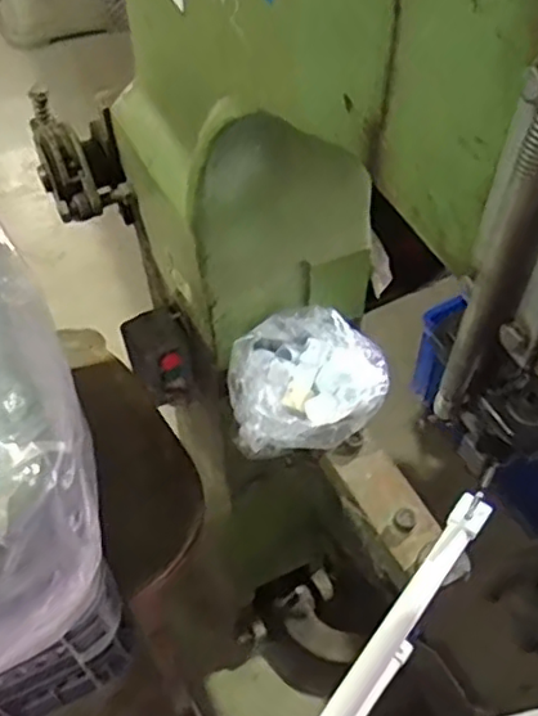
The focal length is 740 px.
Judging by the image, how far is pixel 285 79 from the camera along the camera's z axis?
0.360 metres

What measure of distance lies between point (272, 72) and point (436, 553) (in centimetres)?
30.9

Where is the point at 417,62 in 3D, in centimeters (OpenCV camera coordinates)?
(5.5, -11.0, 27.8)

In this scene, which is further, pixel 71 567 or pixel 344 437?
pixel 344 437

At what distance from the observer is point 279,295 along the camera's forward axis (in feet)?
2.088

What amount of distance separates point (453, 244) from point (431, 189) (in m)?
0.024

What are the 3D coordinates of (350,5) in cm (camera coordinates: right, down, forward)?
(3.2, -13.6, 29.2)

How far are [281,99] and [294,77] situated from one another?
2.4cm

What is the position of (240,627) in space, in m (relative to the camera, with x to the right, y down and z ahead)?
(-0.052, 0.493, 1.343)

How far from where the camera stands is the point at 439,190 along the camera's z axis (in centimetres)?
29.3

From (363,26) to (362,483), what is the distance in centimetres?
40.5

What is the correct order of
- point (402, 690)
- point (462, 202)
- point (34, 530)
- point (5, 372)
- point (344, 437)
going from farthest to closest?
point (402, 690), point (344, 437), point (5, 372), point (34, 530), point (462, 202)

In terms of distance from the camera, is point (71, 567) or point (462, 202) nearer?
point (462, 202)

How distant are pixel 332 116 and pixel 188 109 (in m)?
0.236

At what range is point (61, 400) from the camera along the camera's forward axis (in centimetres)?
49.8

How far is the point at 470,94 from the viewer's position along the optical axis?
25.6cm

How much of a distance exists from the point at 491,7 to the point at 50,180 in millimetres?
557

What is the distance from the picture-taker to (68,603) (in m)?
0.561

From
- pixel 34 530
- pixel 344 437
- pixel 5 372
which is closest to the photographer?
pixel 34 530

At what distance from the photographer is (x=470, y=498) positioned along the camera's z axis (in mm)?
482

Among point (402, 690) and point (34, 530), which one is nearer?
point (34, 530)

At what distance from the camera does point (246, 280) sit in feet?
2.005

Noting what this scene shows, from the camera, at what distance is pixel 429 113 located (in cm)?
28.2
